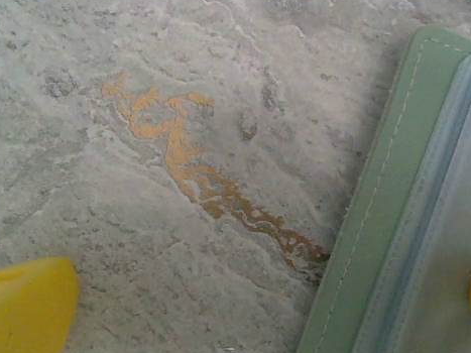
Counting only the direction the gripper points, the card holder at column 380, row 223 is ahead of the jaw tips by 1.0 centimetres.
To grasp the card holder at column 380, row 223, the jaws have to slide right.
